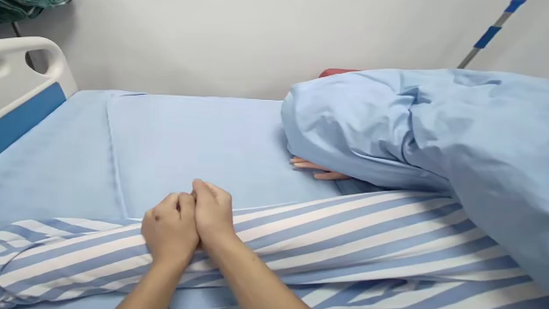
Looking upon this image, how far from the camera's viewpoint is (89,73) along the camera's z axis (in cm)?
100.9

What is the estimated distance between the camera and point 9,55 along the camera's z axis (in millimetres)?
432

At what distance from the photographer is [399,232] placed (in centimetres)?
45.4

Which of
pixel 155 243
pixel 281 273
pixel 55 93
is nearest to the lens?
pixel 155 243

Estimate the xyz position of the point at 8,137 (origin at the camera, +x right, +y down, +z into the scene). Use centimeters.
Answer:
(-61.0, -4.0, 50.4)

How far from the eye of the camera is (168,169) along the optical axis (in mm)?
575

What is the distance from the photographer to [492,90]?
45.0 centimetres

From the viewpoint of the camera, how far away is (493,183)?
1.230ft

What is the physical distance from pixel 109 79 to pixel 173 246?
110.1 cm

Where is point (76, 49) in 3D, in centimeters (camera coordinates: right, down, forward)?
(-86.4, -59.7, 94.2)

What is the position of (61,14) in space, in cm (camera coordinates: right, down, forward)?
(-88.8, -76.9, 85.2)

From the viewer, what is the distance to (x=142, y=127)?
2.156ft

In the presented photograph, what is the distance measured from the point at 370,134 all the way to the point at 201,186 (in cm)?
30.5

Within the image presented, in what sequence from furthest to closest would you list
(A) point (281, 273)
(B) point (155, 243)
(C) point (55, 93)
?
(C) point (55, 93)
(A) point (281, 273)
(B) point (155, 243)

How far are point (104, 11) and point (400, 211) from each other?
1317mm

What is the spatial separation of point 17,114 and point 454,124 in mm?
852

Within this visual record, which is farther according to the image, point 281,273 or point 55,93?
point 55,93

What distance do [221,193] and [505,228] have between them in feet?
1.047

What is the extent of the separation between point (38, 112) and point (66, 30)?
0.688 m

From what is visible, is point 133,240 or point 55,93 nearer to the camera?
point 133,240

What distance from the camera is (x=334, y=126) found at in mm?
536

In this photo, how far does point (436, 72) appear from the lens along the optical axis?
57.9 cm
